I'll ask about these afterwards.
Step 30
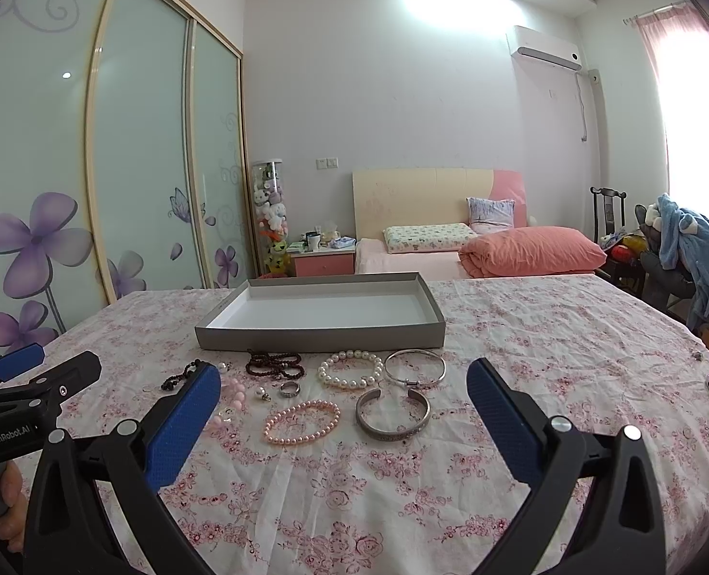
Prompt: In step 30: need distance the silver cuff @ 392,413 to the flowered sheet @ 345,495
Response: roughly 96 mm

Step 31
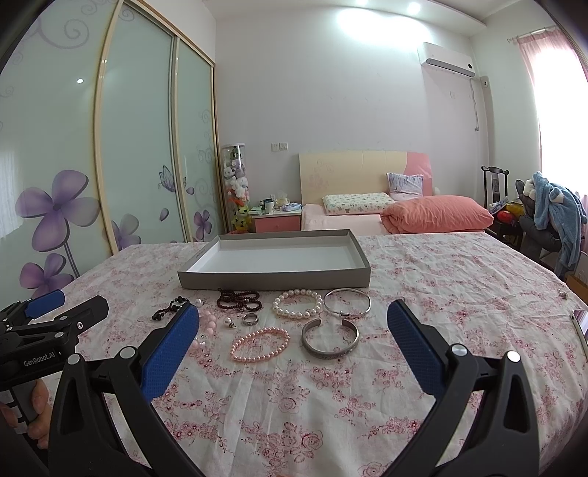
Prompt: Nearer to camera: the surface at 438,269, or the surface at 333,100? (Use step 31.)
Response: That would be the surface at 438,269.

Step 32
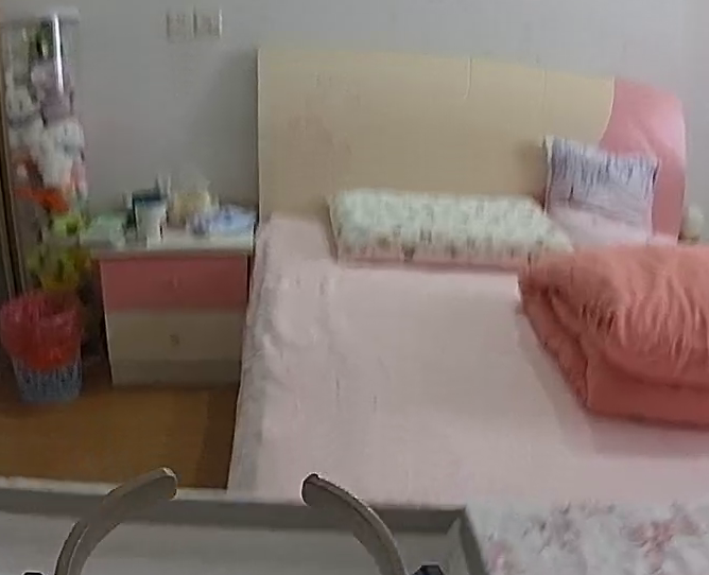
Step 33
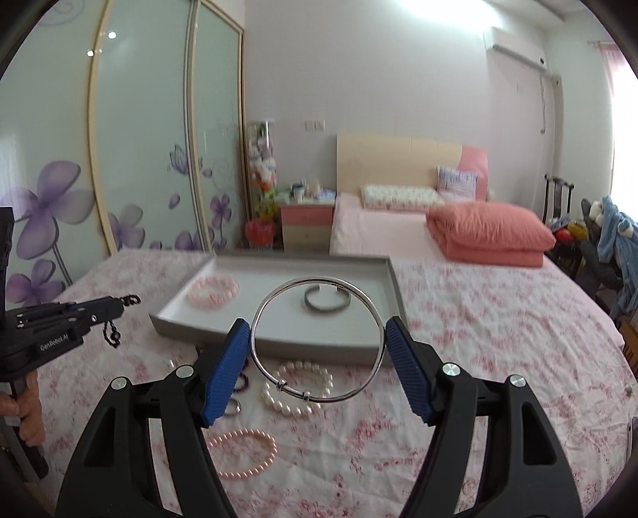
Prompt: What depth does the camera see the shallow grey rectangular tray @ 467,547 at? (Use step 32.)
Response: 260 mm, roughly.

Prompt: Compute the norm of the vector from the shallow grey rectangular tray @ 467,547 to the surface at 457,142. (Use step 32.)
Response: About 1917 mm apart.

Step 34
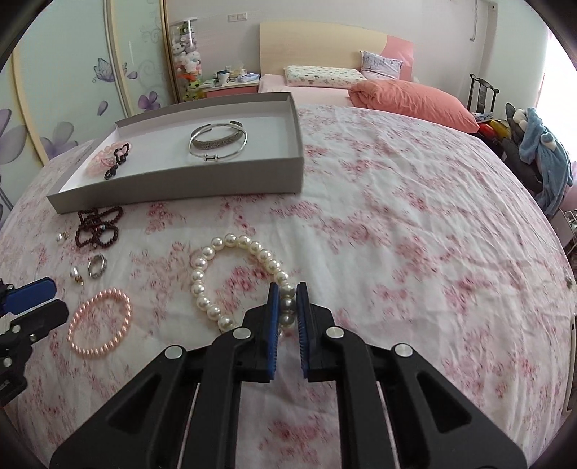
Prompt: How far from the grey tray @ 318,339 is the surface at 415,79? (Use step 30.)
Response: Around 2466 mm, point to point.

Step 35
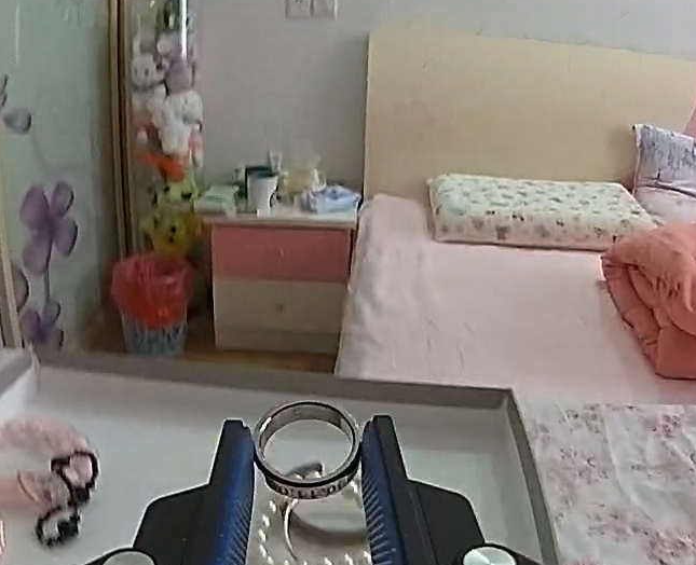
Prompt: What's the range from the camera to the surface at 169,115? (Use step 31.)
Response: Its depth is about 1350 mm.

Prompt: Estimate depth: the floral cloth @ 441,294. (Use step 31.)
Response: The camera is 290 mm from the floral cloth @ 441,294.

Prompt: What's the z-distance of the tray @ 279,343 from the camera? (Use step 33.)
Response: The camera is 240 mm from the tray @ 279,343.

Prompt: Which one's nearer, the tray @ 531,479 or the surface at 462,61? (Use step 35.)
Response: The tray @ 531,479 is closest.

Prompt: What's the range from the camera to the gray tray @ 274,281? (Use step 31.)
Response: It's 346 mm away.

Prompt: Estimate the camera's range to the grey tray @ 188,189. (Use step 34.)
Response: 172 mm from the camera.

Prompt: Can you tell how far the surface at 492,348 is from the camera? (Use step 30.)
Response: 331 mm from the camera.

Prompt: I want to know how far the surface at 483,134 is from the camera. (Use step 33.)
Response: Roughly 1786 mm from the viewpoint.

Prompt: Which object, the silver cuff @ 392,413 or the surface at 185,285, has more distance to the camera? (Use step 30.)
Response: The surface at 185,285 sits farther back.

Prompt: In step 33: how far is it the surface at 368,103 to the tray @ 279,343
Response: 2230 mm

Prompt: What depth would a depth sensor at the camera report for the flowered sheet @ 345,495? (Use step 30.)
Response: The flowered sheet @ 345,495 sits about 171 mm away.

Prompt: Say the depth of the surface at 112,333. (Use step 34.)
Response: Roughly 103 mm.

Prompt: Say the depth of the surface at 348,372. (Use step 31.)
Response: I'd say 193 mm.

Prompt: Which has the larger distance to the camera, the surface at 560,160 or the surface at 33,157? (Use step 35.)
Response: the surface at 560,160

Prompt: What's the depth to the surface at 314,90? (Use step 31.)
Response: Its depth is about 2038 mm.

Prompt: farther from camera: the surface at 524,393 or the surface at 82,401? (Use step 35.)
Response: I'd go with the surface at 524,393.

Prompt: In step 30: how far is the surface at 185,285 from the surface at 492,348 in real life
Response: It comes to 1568 mm.

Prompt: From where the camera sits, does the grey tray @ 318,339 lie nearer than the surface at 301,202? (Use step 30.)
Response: Yes.

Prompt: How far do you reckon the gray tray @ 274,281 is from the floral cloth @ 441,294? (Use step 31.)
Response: About 266 mm apart.

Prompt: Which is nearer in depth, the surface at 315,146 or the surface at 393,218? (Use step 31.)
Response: The surface at 393,218 is closer to the camera.

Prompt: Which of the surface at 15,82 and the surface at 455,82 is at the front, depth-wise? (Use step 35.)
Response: That's the surface at 15,82.

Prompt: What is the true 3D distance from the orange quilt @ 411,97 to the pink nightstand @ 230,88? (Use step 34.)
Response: Close to 1387 mm.

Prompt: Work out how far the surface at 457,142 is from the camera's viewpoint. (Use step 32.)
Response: It's roughly 2065 mm from the lens.

